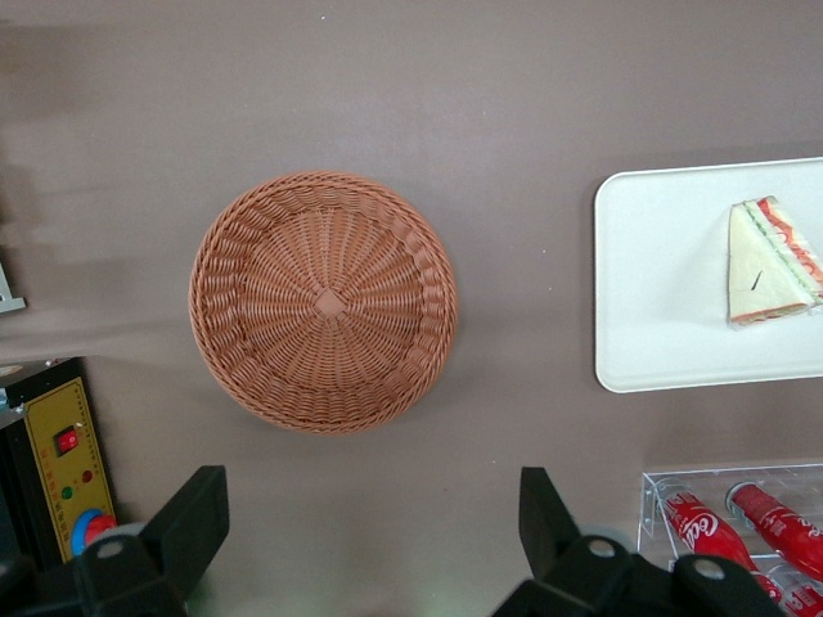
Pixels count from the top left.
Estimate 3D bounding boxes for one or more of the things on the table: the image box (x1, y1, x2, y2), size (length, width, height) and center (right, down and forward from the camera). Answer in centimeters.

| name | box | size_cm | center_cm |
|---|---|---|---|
| round wicker basket | [189, 171, 457, 433] | [28.3, 28.0, 5.4] | [-9.6, -0.5, 57.2] |

